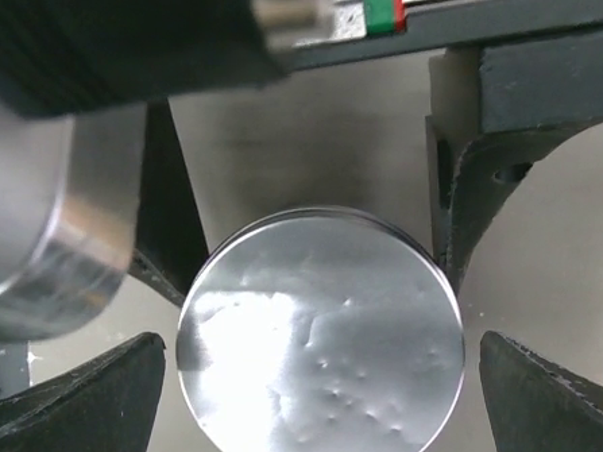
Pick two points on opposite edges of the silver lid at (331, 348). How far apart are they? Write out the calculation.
Real size ≈ 8.0 cm
Endpoints: (177, 348), (463, 348)
Apparent size = 463 − 177 = 286 px
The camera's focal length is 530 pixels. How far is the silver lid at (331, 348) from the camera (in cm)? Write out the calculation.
Distance from the camera = focal length × real size ÷ apparent size = 530 × 8.0 ÷ 286 = 14.8 cm
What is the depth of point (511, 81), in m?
0.070
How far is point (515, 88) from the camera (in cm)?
7.0
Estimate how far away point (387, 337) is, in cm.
14.6
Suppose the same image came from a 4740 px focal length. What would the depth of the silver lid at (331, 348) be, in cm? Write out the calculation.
Distance from the camera = focal length × real size ÷ apparent size = 4740 × 8.0 ÷ 286 = 132.6 cm
